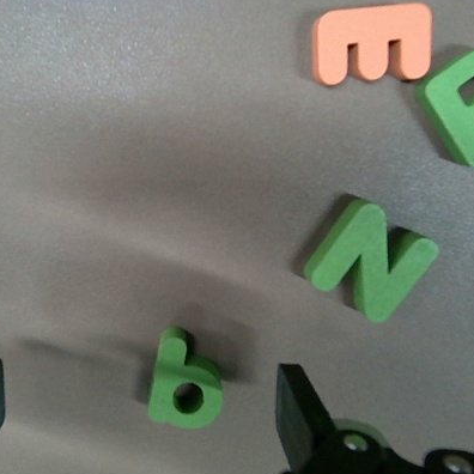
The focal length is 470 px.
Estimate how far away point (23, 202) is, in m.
0.150
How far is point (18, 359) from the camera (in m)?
0.162
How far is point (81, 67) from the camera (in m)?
0.141
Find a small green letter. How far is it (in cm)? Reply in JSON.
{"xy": [186, 389], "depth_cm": 16.3}
